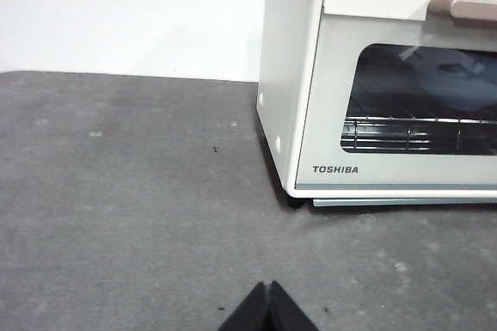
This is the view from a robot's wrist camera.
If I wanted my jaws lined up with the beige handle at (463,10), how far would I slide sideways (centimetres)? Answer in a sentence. The sideways correction needed to align the end effector with the beige handle at (463,10) is 12.3 centimetres to the right.
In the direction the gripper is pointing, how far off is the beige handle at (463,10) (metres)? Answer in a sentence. Along where the gripper points, the separation between its tips and the beige handle at (463,10) is 0.170 metres.
